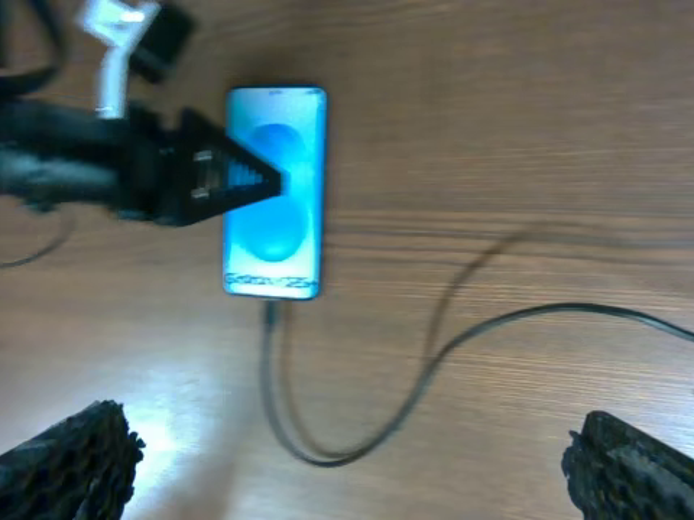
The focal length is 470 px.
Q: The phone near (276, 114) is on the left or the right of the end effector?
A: From what I can see, left.
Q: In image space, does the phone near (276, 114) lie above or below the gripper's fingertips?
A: In the photo, the phone near (276, 114) is above the gripper's fingertips.
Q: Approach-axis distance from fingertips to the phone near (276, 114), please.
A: Looks like 0.293 m.
